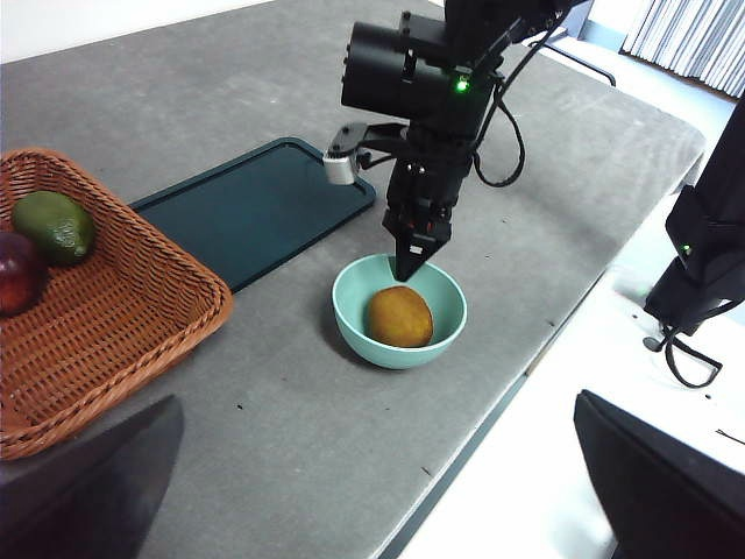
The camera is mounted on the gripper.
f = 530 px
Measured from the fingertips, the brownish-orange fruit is 0.341 m away.
